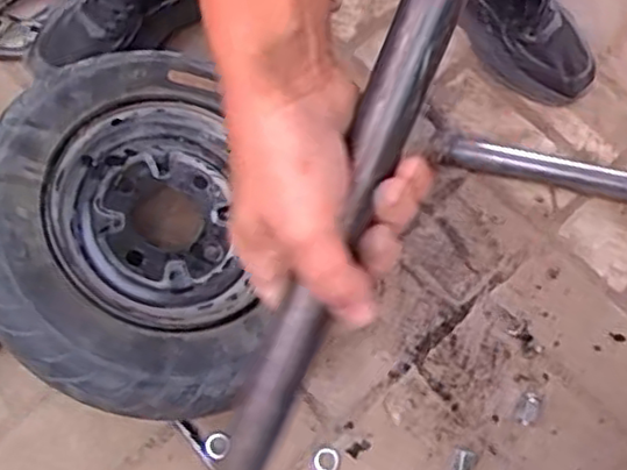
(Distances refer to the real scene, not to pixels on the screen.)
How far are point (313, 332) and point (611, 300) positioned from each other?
1.684 ft

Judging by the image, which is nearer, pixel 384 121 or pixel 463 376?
pixel 384 121

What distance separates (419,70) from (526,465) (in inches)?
19.60

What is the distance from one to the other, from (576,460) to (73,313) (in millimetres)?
464

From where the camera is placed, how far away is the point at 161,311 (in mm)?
631

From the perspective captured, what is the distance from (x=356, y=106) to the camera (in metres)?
0.336

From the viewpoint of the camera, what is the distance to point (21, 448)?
2.193 ft

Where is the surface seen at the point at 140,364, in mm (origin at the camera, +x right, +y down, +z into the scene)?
(-135, 101, 591)

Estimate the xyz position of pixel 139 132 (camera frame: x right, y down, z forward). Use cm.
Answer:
(-16.3, -9.6, 69.8)

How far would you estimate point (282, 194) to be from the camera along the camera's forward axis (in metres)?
0.311

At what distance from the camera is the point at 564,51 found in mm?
830

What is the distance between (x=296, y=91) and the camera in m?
0.312

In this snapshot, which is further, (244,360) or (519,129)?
(519,129)

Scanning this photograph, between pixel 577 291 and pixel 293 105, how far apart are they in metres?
0.547

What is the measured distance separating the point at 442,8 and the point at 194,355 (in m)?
0.380

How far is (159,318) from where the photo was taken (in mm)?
623

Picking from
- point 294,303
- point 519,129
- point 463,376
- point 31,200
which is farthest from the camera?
point 519,129

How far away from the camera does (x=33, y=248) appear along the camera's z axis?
0.597 metres

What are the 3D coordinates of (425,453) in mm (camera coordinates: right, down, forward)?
(99, 195, 703)

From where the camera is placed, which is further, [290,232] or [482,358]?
[482,358]

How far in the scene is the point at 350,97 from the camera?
33.2 cm

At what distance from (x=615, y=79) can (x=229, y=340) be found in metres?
0.548

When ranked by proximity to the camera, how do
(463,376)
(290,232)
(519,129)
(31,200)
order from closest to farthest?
(290,232) < (31,200) < (463,376) < (519,129)
